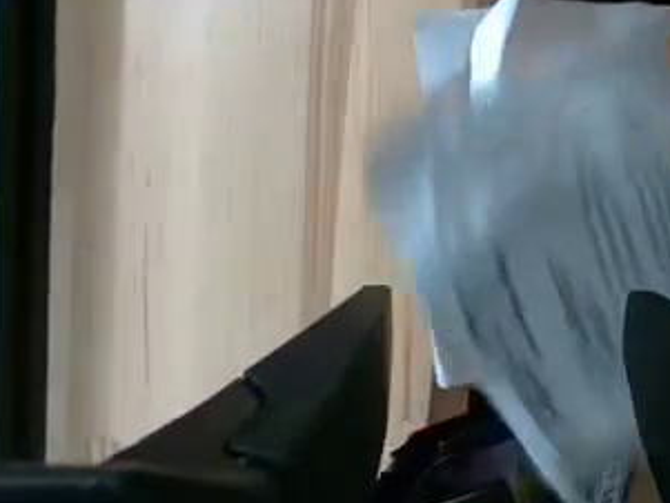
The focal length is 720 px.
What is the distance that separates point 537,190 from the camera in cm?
10.2

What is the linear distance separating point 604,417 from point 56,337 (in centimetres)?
18.9

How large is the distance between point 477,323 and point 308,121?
0.106 meters

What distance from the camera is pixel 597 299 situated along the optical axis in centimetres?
10.6

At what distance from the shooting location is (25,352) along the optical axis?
9.77 inches

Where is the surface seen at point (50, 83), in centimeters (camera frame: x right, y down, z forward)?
(-8.4, -5.1, 23.0)

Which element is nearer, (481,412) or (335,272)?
(481,412)

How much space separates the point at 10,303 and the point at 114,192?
0.158 ft

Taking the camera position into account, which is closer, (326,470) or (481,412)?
(326,470)

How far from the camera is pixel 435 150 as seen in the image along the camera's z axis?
0.332 feet

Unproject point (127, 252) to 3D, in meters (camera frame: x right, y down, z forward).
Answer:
(-0.061, 0.000, 0.230)

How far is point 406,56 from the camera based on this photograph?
0.592 ft

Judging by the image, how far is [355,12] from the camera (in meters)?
0.184

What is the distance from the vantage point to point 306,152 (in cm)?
19.7

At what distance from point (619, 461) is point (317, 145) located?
0.115 meters

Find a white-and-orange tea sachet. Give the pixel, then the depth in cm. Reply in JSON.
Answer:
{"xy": [597, 219], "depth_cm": 10.4}

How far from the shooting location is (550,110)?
10.2 cm

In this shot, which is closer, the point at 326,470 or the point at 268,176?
the point at 326,470
